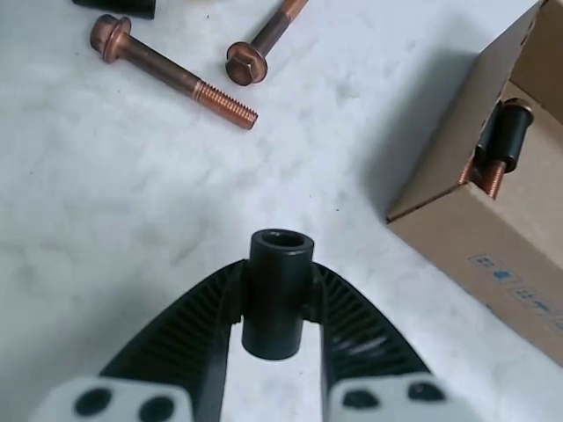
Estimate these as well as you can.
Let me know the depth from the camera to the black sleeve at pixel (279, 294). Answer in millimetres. About 115 millimetres.
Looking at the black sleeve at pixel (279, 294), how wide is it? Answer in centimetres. About 2.1 centimetres.
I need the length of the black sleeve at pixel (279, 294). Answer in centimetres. About 4.0 centimetres.
